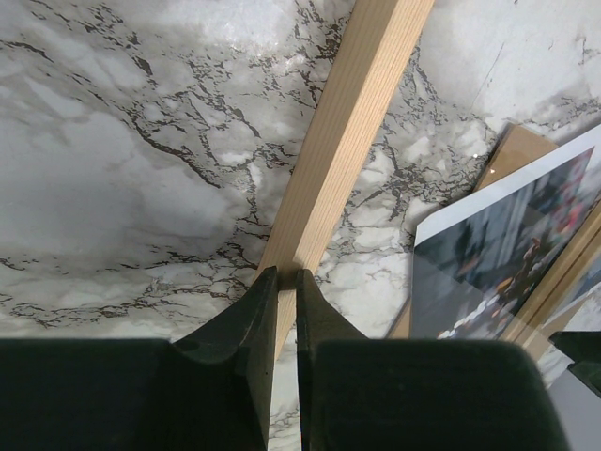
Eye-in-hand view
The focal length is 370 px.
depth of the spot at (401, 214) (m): 0.197
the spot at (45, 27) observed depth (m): 0.088
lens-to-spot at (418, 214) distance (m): 0.204
